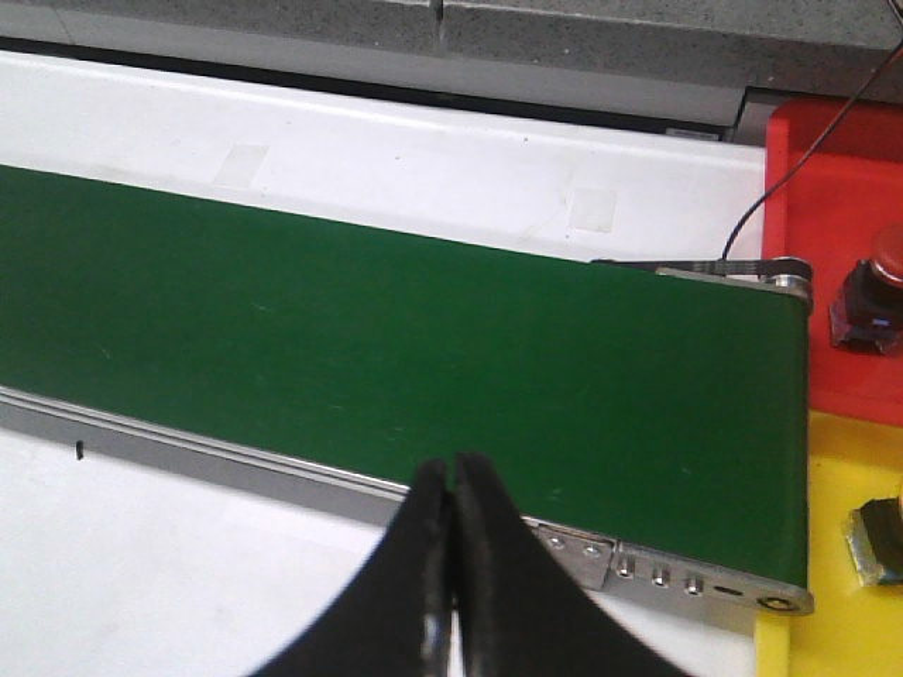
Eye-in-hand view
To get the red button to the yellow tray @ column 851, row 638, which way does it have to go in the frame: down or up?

Down

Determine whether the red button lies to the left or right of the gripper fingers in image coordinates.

Right

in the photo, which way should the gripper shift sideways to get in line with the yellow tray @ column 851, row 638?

Right

